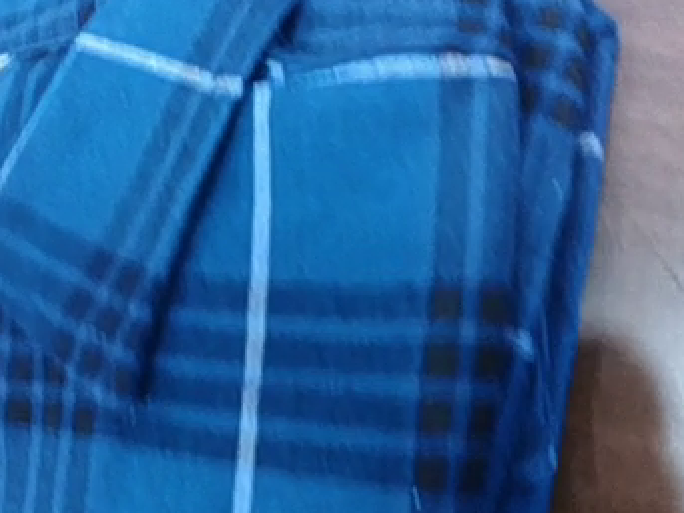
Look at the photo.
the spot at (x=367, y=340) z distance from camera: 4.9 in
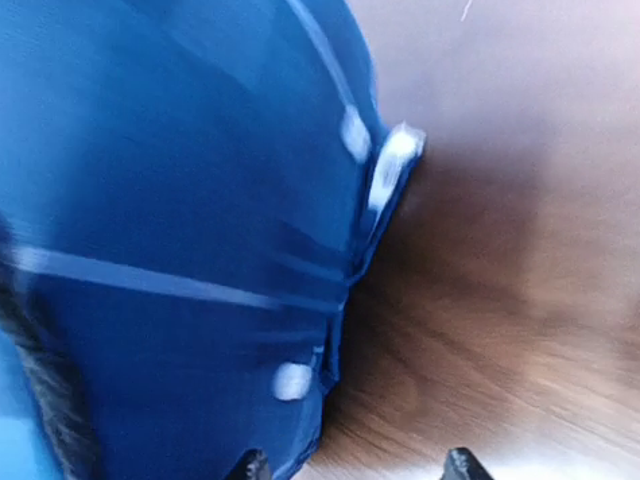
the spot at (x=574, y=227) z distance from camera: 6.8 in
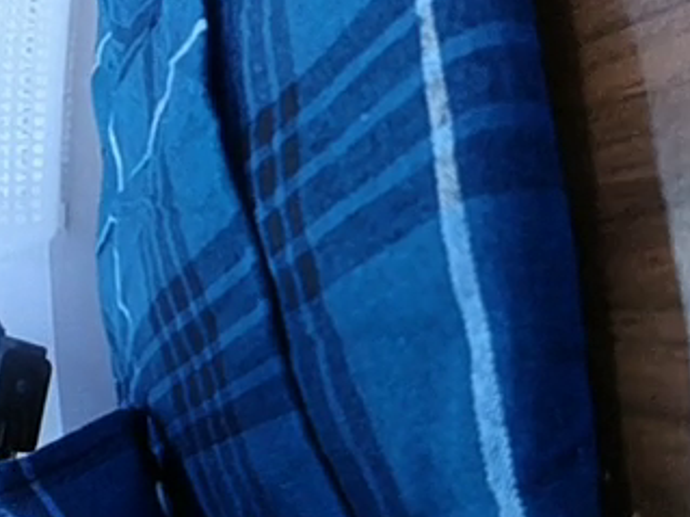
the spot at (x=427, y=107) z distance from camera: 3.5 in
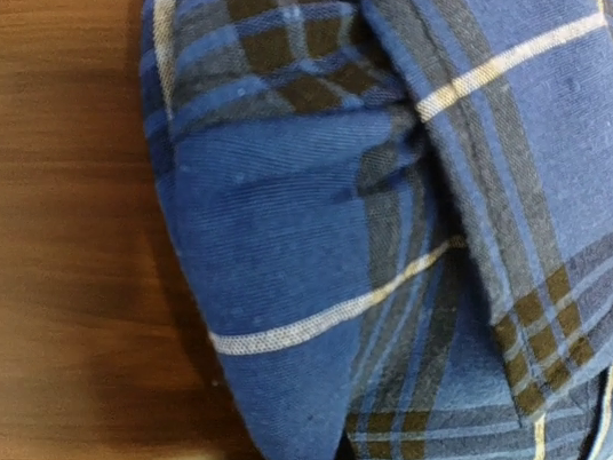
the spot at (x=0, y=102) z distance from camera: 2.5 in
